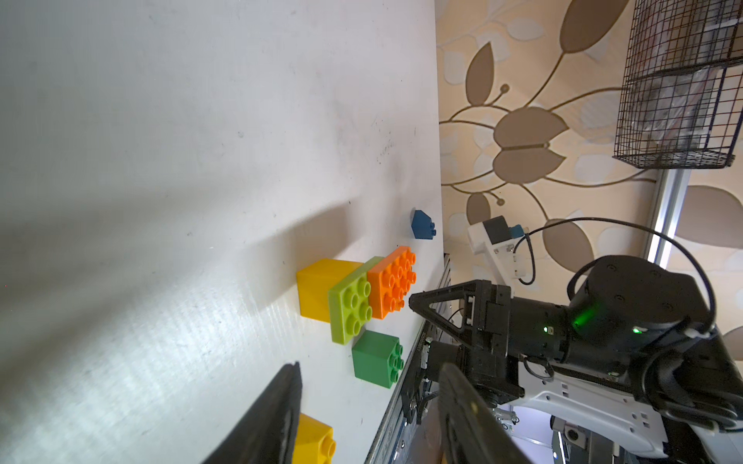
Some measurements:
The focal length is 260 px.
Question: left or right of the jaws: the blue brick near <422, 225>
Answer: right

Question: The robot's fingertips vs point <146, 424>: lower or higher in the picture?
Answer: higher

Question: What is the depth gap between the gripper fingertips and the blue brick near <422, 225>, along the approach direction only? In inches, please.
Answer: 11.7 inches

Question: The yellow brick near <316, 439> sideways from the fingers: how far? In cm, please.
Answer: left by 3.5 centimeters

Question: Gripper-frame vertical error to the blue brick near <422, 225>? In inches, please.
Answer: down by 3.3 inches

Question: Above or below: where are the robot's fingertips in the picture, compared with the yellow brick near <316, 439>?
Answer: above

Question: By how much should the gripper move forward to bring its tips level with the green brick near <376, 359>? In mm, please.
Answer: 103 millimeters

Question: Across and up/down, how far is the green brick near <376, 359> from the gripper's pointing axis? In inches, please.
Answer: right by 0.2 inches; down by 4.7 inches

